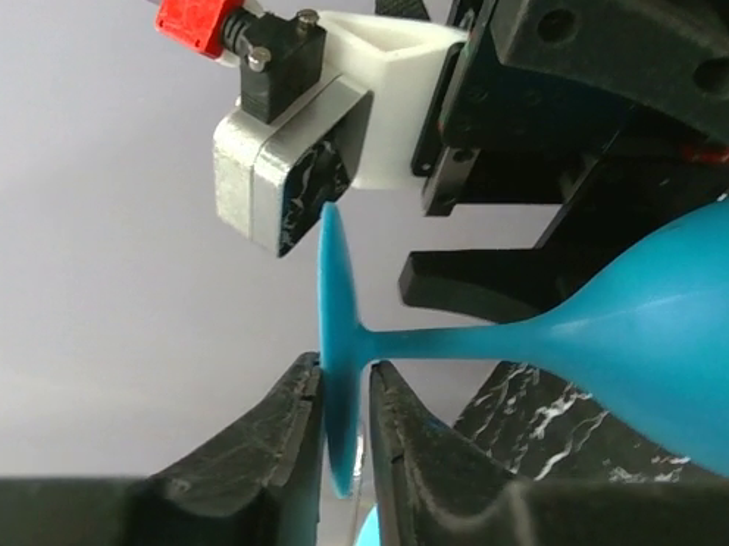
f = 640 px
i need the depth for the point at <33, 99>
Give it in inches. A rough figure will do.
Approx. 18 inches.
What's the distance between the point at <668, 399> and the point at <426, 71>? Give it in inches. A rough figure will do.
Approx. 4 inches.
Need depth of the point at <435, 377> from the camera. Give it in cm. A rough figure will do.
Approx. 76 centimetres.
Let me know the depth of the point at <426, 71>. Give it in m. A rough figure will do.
Approx. 0.17 metres.
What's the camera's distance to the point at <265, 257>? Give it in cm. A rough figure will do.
Approx. 60 centimetres.
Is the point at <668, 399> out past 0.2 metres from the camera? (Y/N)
N.
